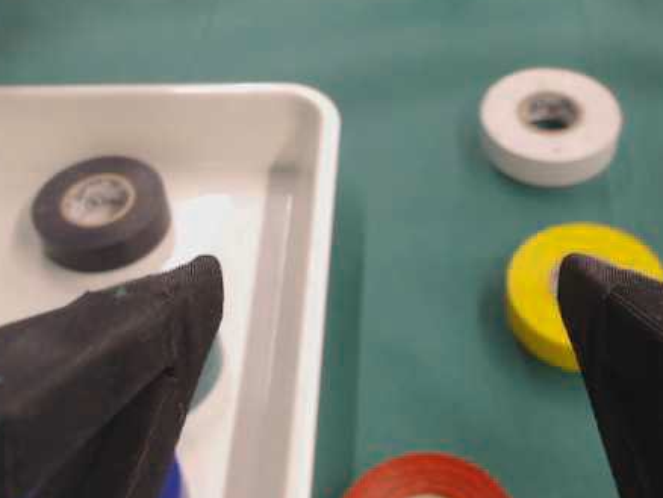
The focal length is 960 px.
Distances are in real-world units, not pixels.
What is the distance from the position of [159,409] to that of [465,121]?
43.1 centimetres

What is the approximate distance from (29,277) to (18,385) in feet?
1.337

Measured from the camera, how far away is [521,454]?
412 millimetres

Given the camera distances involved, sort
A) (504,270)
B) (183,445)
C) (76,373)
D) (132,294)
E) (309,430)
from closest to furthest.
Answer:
(76,373) < (132,294) < (309,430) < (183,445) < (504,270)

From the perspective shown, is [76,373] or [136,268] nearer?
[76,373]

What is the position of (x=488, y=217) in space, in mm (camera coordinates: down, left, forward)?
(-17, -82, 501)

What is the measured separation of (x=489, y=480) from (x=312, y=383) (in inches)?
3.21

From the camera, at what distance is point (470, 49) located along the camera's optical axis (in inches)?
23.25

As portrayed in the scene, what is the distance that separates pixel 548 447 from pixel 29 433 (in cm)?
34.5

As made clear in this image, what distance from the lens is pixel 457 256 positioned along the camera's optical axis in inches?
19.12

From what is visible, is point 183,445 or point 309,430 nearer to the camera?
point 309,430

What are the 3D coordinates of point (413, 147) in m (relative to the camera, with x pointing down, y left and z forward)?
(-0.057, -0.046, 0.538)

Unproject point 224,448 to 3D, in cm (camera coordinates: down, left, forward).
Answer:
(8.7, 4.6, 42.3)

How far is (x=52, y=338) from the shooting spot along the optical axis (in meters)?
0.118

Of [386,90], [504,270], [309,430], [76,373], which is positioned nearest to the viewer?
[76,373]

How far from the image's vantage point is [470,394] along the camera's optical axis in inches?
17.05

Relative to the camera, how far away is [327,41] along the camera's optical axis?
0.603m

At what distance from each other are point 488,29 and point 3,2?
0.323 meters

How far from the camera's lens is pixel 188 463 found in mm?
418

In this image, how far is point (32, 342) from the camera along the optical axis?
116mm

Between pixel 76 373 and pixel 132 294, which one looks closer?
pixel 76 373

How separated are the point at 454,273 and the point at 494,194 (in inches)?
2.30

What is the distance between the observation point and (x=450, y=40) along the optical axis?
1.960 ft
